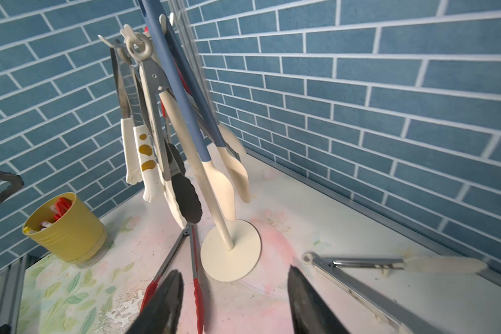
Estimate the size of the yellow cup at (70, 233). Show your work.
Physical span ≈ 17.5 cm
Edge pixels: (41, 205), (93, 255)
Apparent span = √((93 − 41)² + (255 − 205)²) = 72 px
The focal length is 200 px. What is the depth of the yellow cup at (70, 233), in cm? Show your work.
Depth = focal length × physical span ÷ apparent span = 200 × 17.5 ÷ 72 = 48.6 cm
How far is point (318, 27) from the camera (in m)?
0.359
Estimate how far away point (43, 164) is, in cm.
57.4
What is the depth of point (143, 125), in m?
0.243
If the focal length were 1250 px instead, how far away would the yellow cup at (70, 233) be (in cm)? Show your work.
Depth = focal length × physical span ÷ apparent span = 1250 × 17.5 ÷ 72 = 303.8 cm
